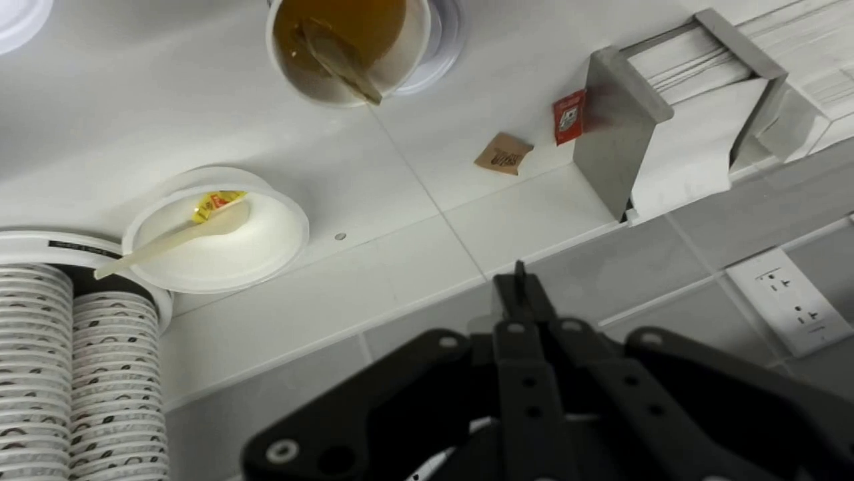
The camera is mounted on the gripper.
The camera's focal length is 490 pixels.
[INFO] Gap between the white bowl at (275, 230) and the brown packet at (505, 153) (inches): 8.2 in
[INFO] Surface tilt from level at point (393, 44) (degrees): 73 deg
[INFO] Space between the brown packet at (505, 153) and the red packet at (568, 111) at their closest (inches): 1.1 in
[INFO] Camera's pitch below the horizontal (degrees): 32 deg
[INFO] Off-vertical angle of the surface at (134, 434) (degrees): 2 deg
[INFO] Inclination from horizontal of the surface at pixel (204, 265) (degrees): 51 deg
